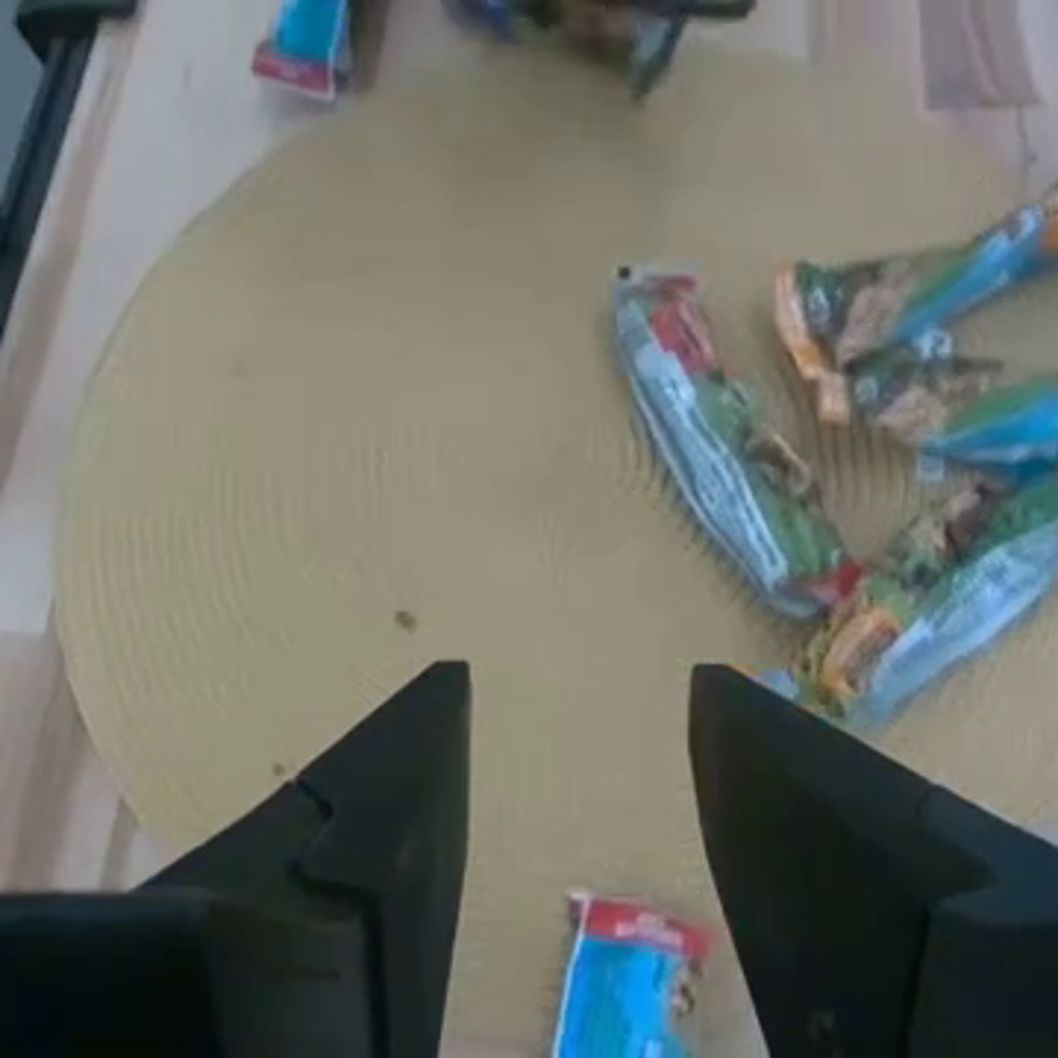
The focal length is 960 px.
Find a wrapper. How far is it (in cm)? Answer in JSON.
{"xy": [739, 471], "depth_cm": 29.9}
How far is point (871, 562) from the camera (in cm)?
30.4
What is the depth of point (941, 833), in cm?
6.7
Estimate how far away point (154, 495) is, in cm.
35.2
